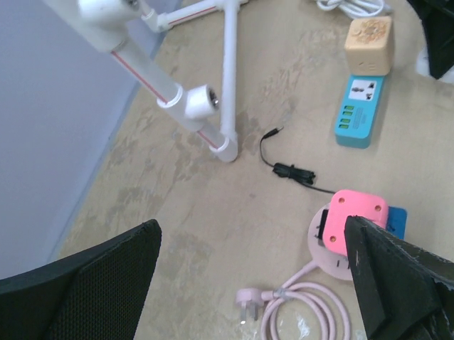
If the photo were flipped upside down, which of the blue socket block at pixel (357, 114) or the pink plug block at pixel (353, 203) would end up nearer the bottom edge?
the blue socket block
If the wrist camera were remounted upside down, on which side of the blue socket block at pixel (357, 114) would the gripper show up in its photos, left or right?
right
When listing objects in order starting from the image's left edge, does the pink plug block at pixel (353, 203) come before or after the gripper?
after
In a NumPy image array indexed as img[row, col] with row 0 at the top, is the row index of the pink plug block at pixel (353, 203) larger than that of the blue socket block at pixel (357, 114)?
yes
